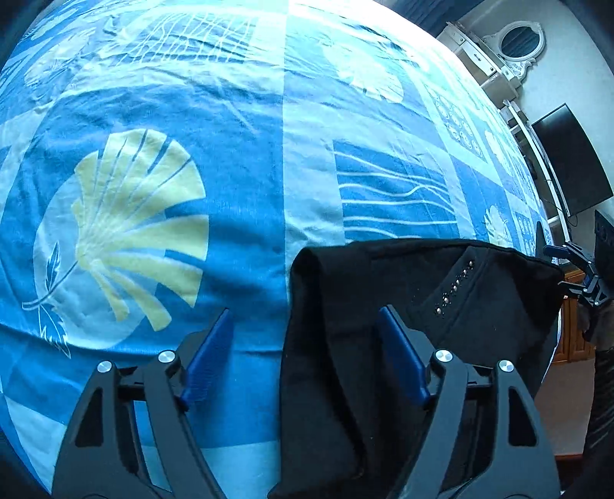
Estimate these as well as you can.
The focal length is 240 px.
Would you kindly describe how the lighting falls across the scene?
The light is brighter toward the top of the patterned fabric, while the lower part of the scene is dimmer.

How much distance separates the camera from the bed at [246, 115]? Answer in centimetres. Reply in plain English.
The depth of the bed at [246, 115] is 14.5 centimetres.

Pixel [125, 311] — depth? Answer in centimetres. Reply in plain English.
The camera is separated from pixel [125, 311] by 8.8 centimetres.

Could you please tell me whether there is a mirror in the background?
Yes, there is an oval mirror with a white frame in the background.

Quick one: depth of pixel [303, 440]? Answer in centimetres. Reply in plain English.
The z-distance from the camera to pixel [303, 440] is 9.6 centimetres.

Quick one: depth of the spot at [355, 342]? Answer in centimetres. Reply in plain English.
From the lens, the spot at [355, 342] is about 12.4 centimetres away.

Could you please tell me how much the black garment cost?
I'm sorry, but the photo doesn't show how much the black garment cost.

